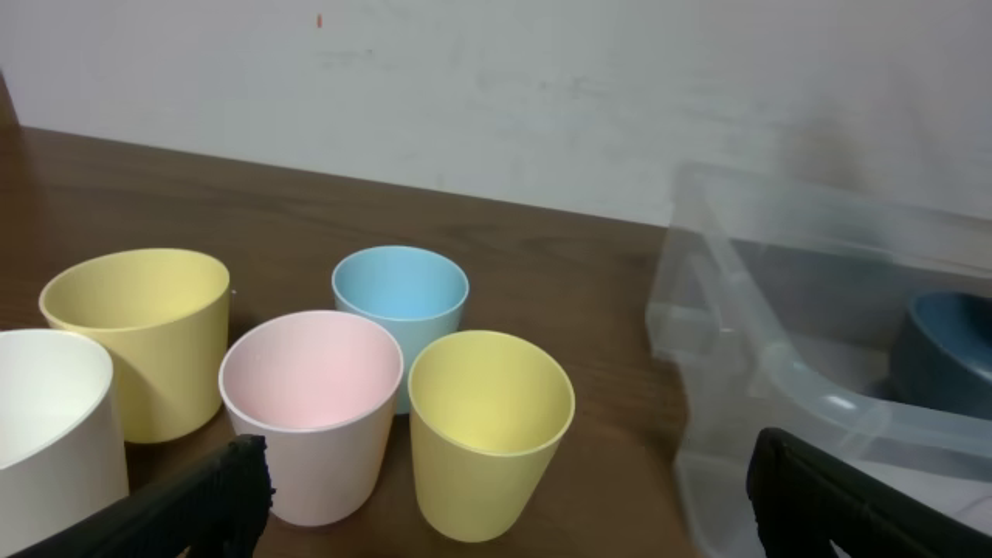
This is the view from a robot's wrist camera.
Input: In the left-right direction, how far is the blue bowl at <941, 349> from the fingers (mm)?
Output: 301 millimeters to the right, roughly.
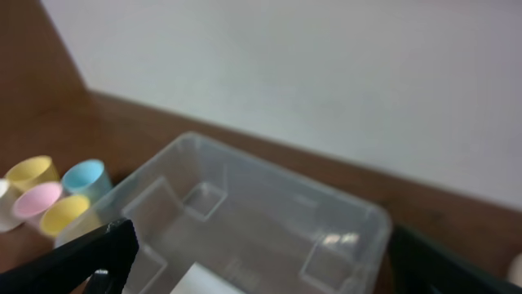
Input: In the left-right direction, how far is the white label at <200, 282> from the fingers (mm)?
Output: 97 millimeters to the left, roughly.
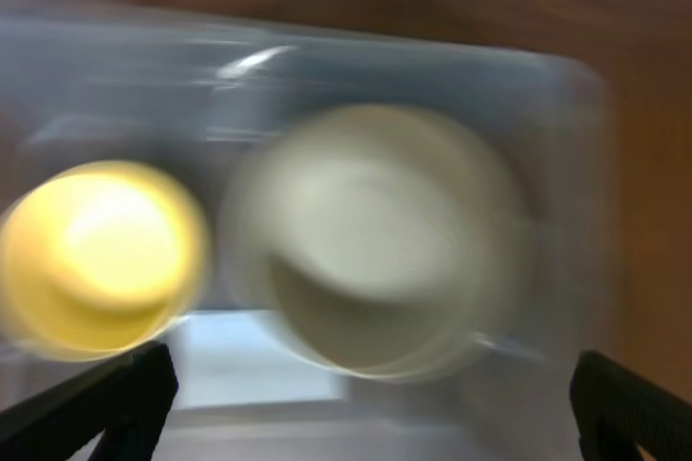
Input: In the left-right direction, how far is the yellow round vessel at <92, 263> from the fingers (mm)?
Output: 207 millimeters to the left, roughly.
